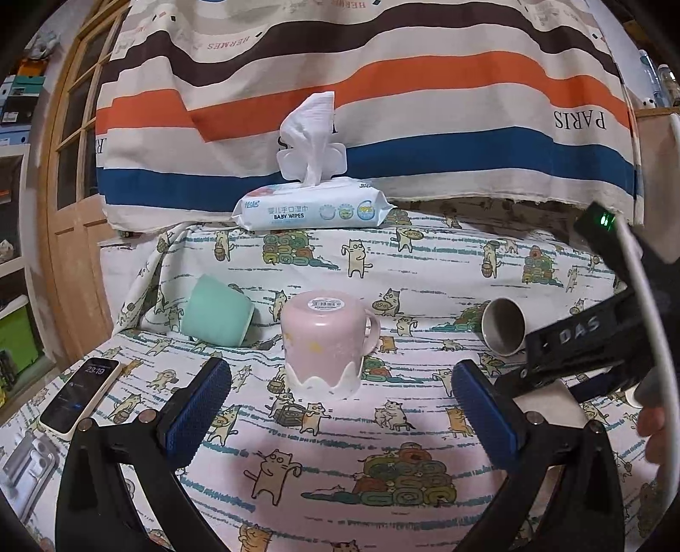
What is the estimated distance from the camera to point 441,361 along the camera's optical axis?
30.3 cm

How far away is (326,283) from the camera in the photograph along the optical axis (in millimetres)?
360

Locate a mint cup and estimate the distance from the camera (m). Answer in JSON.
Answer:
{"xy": [216, 310], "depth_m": 0.316}

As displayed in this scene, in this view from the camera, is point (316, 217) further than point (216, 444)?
Yes

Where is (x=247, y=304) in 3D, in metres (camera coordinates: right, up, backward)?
(-0.131, -0.040, -0.355)

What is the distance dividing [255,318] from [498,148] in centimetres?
45.1

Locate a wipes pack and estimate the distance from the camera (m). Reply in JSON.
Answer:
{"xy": [310, 208], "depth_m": 0.332}

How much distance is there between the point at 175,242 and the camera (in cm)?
34.9

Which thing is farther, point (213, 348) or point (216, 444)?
point (213, 348)

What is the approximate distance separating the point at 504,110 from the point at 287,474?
496 millimetres

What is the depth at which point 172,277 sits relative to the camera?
35.8 cm

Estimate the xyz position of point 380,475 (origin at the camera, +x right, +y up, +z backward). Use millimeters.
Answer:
(30, -147, -152)

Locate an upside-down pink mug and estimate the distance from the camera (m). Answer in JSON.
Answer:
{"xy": [325, 340], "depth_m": 0.219}

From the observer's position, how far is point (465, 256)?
0.338m

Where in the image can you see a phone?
(80, 393)

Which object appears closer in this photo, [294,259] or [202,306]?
[202,306]

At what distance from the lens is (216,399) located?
0.090 meters

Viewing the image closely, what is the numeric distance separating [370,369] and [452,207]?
1.184 feet

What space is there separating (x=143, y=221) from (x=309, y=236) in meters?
0.289

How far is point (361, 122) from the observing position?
1.195 feet

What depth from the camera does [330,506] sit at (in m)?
0.126
